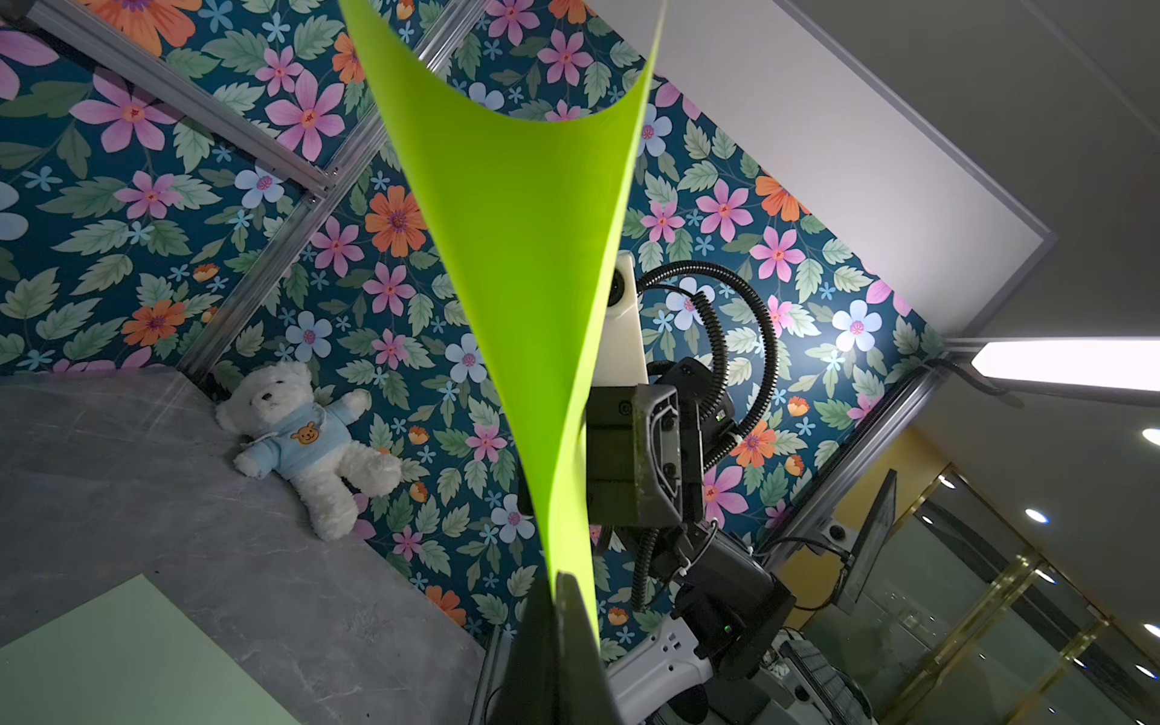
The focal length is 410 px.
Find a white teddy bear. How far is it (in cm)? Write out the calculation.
Pixel: (304, 446)
Edge pixels: (246, 376), (371, 497)
Size in the image = √((371 − 246)² + (497 − 376)²) = 174 px
Actual size ≈ 28.8 cm
Distance = focal length × actual size / size in the image = 410 × 28.8 / 174 = 67.9 cm
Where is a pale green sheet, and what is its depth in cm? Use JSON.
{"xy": [118, 663], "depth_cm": 37.7}
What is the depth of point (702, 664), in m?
0.454
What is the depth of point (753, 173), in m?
0.727
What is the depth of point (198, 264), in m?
0.639
